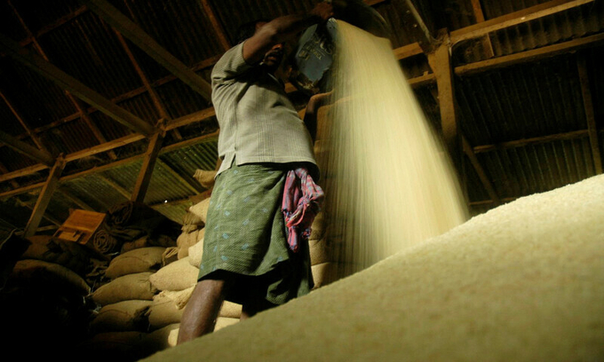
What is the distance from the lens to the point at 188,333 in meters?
1.08

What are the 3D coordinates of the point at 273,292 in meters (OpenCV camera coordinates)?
(-0.12, 0.47, 1.31)

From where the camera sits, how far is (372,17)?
2006 millimetres

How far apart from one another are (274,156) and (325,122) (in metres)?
0.95

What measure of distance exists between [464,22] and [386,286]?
11.4 ft

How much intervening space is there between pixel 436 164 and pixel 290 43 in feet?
7.71

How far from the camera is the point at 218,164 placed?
2873mm

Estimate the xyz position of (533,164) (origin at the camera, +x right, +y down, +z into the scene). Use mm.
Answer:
(3520, -250, 4715)

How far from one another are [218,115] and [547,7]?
10.1 feet

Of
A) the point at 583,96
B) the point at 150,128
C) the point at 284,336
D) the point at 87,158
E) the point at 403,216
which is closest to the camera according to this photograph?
the point at 284,336

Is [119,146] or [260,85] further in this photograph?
[119,146]

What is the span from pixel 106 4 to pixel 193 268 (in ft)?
8.15

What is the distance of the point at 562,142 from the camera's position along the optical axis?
4289 mm

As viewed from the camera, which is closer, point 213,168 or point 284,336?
point 284,336

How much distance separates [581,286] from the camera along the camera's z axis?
1.24 ft

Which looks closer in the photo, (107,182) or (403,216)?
(403,216)

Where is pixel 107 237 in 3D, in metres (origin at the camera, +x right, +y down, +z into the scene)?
(-2.31, 0.67, 3.69)

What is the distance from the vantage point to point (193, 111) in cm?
484

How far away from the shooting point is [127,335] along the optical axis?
2.48m

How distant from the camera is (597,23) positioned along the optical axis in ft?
9.25

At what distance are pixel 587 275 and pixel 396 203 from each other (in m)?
1.85

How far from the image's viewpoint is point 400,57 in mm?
3387

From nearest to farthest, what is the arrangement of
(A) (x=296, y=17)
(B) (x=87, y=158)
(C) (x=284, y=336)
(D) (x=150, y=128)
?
1. (C) (x=284, y=336)
2. (A) (x=296, y=17)
3. (D) (x=150, y=128)
4. (B) (x=87, y=158)
